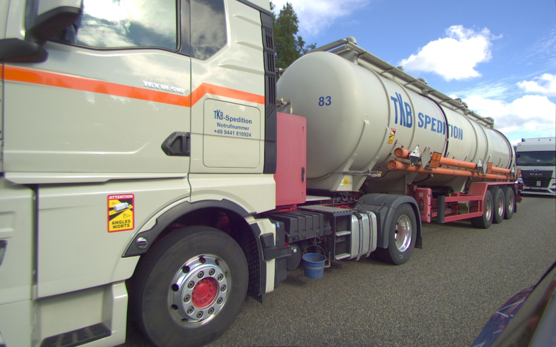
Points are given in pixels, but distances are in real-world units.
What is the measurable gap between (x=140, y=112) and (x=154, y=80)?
25 centimetres

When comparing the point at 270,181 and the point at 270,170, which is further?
the point at 270,181

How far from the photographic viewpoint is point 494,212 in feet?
26.6

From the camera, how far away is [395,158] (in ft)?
16.0

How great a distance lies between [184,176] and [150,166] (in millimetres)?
276

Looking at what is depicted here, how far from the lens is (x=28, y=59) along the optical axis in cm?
169

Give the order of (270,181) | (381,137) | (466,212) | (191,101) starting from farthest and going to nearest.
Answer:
(466,212) → (381,137) → (270,181) → (191,101)

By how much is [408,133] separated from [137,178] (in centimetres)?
469

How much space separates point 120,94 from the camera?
2.03 meters

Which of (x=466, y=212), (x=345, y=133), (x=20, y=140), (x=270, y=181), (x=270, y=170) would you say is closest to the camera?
(x=20, y=140)

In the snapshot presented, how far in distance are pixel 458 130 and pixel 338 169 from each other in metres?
3.94

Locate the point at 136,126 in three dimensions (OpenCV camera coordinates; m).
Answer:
(-1.00, -0.31, 2.09)

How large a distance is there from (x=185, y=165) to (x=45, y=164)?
90 cm

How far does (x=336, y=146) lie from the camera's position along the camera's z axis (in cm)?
436

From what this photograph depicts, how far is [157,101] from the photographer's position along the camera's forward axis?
2184 mm

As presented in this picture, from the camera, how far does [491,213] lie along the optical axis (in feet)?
26.4

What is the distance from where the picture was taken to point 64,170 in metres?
1.84

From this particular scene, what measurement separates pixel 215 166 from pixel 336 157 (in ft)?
8.03

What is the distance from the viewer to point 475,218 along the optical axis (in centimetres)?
777

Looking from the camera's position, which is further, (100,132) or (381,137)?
(381,137)

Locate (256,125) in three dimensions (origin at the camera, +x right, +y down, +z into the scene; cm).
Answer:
(-17, -42, 280)

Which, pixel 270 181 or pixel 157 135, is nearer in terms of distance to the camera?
pixel 157 135

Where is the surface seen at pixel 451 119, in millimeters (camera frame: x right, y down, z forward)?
(4037, -1116, 6560)
